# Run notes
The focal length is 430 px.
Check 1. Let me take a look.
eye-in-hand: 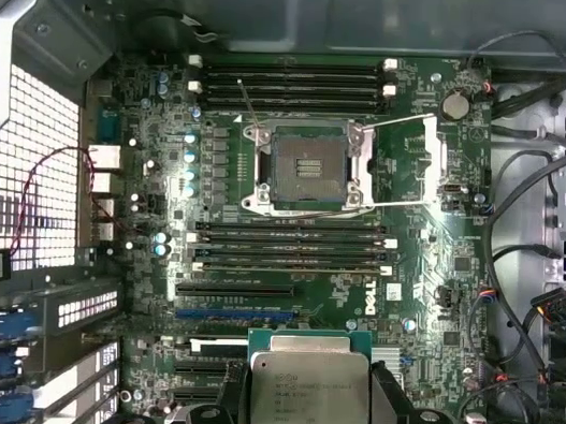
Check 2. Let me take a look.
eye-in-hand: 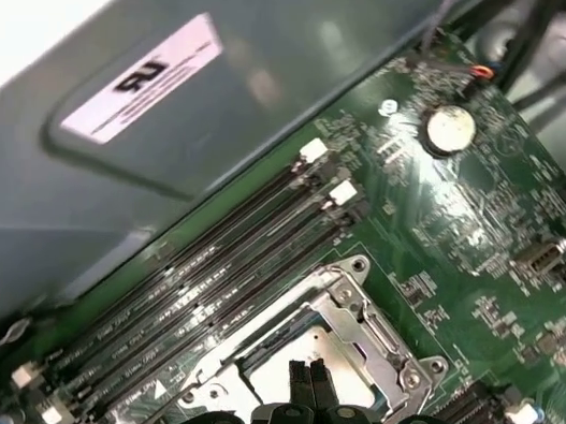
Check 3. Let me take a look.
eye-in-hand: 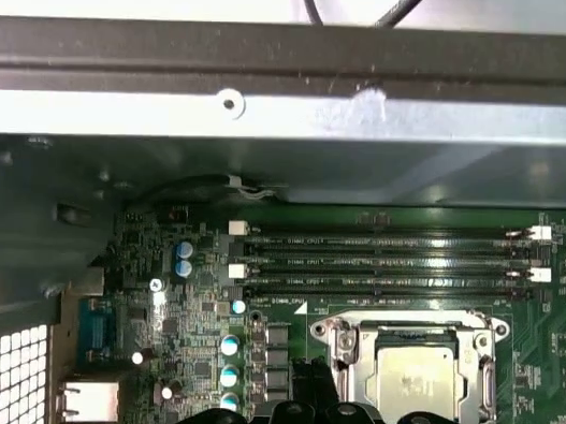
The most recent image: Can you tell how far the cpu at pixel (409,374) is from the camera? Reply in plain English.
The cpu at pixel (409,374) is at a depth of 20.6 centimetres.
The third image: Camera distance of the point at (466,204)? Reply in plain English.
The distance from the camera to the point at (466,204) is 21.1 centimetres.
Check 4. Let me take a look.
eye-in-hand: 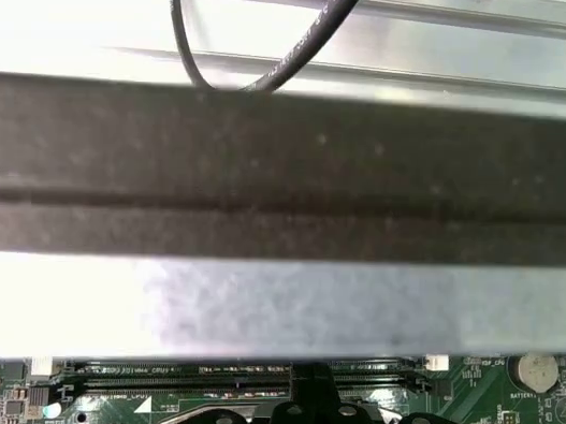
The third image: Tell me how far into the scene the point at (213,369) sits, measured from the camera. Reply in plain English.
The point at (213,369) lies at roughly 21.1 centimetres from the camera.
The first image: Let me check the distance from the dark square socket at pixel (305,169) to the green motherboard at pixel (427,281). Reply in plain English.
A string stretched from the dark square socket at pixel (305,169) to the green motherboard at pixel (427,281) would measure 13.0 centimetres.
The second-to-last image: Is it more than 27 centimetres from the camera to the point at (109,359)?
Nope.
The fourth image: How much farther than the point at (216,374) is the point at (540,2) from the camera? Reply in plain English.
The front-to-back separation from the point at (216,374) back to the point at (540,2) is 8.0 centimetres.
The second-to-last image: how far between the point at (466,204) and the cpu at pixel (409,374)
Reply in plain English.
The 3D distance between the point at (466,204) and the cpu at pixel (409,374) comes to 8.9 centimetres.
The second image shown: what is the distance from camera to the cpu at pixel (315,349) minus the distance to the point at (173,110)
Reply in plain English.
Taking the point at (173,110) as the reference, the cpu at pixel (315,349) is farther away by 8.2 centimetres.
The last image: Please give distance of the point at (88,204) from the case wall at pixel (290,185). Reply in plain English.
distance from the point at (88,204) to the case wall at pixel (290,185) is roughly 1.3 centimetres
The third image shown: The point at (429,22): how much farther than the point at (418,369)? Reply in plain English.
The depth of the point at (429,22) minus the depth of the point at (418,369) comes out to 5.5 centimetres.
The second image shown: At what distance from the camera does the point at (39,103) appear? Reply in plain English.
The point at (39,103) sits 6.3 centimetres from the camera.
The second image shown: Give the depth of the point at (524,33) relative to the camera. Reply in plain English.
From the lens, the point at (524,33) is about 19.9 centimetres away.
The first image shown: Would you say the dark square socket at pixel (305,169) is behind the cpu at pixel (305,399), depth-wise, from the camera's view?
Yep.
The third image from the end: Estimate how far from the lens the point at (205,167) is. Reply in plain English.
The point at (205,167) has a depth from the camera of 15.3 centimetres.
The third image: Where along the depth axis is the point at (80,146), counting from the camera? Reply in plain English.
Relative to the camera, the point at (80,146) sits at a depth of 12.1 centimetres.
